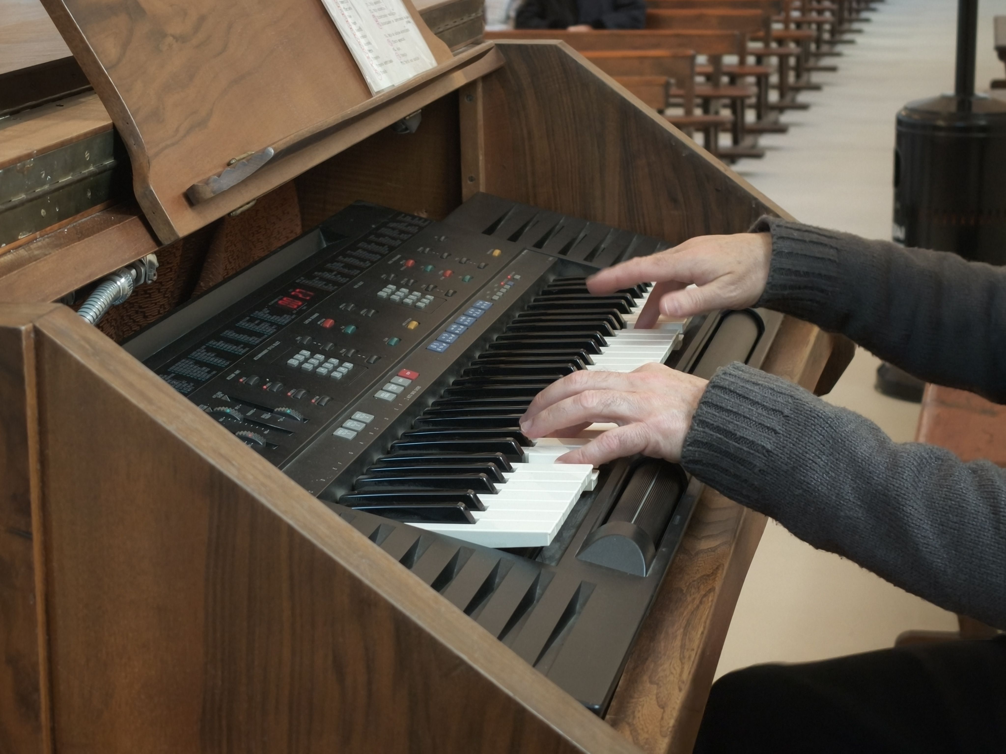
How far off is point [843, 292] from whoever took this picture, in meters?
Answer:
1.365 meters
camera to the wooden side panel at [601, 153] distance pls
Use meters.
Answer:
1.622 meters
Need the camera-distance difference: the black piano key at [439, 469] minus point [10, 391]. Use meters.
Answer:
0.250 meters
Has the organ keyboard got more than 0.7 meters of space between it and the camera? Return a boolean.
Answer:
true
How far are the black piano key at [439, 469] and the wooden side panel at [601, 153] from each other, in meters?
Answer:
0.578 meters
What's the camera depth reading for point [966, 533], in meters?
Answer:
1.049 meters
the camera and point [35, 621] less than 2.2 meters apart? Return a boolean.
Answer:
true
